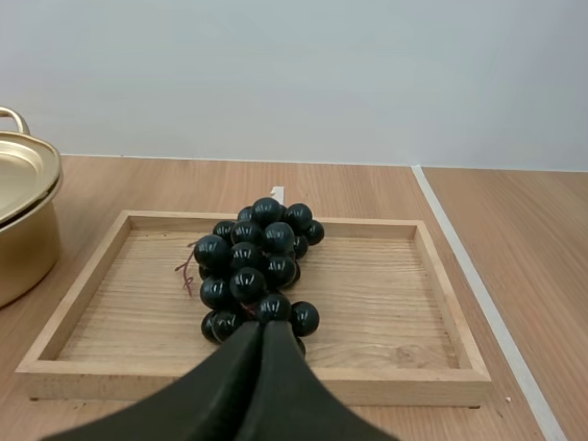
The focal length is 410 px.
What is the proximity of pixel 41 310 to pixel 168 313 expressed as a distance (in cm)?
9.3

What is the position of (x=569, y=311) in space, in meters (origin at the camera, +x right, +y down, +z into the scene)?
(0.210, 0.069, 0.295)

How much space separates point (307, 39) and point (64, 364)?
349 millimetres

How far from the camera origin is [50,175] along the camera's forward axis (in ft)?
0.960

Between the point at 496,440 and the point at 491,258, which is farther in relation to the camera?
the point at 491,258

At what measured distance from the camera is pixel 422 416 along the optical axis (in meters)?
0.224

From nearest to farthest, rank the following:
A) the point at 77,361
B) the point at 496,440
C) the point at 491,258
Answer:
the point at 496,440
the point at 77,361
the point at 491,258

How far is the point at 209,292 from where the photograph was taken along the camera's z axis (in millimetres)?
238

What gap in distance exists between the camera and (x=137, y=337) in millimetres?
258

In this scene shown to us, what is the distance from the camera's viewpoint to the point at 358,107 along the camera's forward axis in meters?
0.448

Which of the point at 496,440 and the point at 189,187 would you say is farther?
the point at 189,187

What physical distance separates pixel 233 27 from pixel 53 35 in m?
0.178

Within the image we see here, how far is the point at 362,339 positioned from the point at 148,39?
354 mm

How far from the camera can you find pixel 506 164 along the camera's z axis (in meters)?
0.485

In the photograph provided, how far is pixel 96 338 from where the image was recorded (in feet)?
0.842

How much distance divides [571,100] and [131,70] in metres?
0.481

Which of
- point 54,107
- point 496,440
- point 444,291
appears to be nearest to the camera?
point 496,440

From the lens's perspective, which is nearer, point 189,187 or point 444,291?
point 444,291

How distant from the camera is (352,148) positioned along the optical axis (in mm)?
476

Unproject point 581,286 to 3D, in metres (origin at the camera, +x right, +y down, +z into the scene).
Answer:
(0.236, 0.054, 0.318)

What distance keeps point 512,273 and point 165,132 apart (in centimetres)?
38.6

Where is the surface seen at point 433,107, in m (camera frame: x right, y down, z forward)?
(0.156, -0.126, 0.447)

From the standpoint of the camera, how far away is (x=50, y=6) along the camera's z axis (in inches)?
15.58
